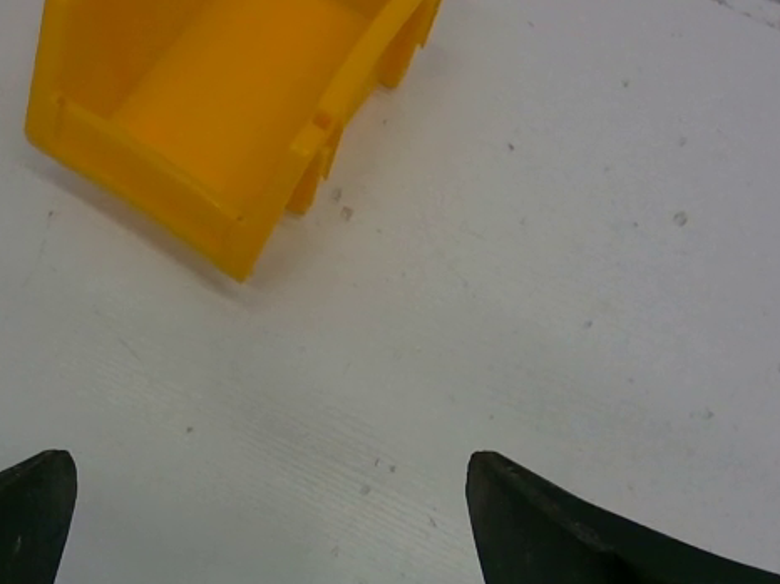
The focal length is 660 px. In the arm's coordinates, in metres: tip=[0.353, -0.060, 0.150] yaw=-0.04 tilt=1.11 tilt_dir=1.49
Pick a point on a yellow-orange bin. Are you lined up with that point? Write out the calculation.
Yellow-orange bin: pixel (225, 101)
Spot straight below the gripper: (251, 533)
Gap right in the picture ≈ -0.018 m
Gap up in the picture ≈ 0.213 m
Picture right, in the arm's axes = (cos(yaw), sin(yaw)) = (cos(-0.04), sin(-0.04)) = (0.999, -0.040)
Picture up, in the arm's axes = (-sin(yaw), cos(yaw)) = (0.040, 0.999)
Move = gap right × picture right + gap up × picture up = -0.018 × (0.999, -0.040) + 0.213 × (0.040, 0.999) = (-0.009, 0.214) m
Goal = tip + move = (0.353, -0.060) + (-0.009, 0.214) = (0.344, 0.154) m
Distance to move = √((-0.009)² + 0.214²) = 0.214 m
Lined up (within 0.02 m)? 0.214 ≥ 0.02, so no
